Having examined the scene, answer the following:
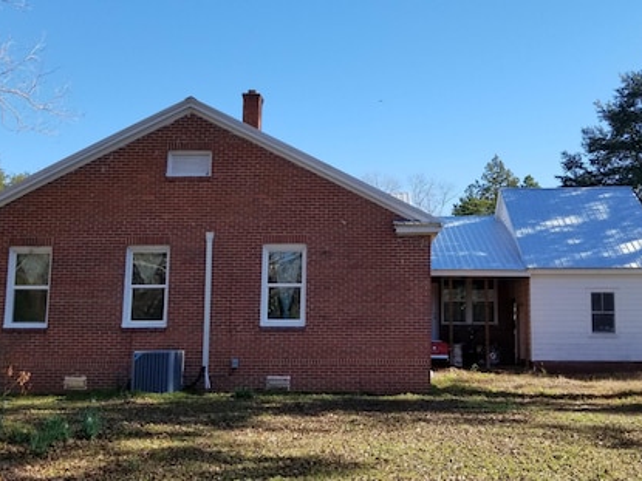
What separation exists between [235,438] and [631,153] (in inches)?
1024

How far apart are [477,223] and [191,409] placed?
15.5 metres

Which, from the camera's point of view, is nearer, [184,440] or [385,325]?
[184,440]

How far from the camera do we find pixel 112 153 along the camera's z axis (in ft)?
48.4

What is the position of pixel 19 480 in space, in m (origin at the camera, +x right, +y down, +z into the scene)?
(-2.78, 2.21, 6.65)

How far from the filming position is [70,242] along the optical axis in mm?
14584

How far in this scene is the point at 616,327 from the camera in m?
19.1

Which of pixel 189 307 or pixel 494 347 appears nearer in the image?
pixel 189 307

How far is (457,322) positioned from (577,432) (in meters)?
12.2

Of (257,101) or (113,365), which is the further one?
(257,101)

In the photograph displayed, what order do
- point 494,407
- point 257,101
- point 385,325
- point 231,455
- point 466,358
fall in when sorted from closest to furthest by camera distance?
point 231,455 → point 494,407 → point 385,325 → point 257,101 → point 466,358

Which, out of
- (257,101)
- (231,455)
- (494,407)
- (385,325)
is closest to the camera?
(231,455)

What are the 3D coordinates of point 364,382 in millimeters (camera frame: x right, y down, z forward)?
(851, 2793, 14058)

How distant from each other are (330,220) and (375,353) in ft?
9.16

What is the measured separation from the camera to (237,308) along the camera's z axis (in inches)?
561

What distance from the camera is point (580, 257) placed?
64.8 ft

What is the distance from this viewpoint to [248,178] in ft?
48.1

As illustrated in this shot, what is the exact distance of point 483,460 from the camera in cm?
742

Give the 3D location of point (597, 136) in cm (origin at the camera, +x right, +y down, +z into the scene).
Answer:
(1219, -456, 3135)

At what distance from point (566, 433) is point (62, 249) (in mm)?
10254

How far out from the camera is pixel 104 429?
887cm

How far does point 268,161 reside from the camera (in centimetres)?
1465

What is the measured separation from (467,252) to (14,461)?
15.7m
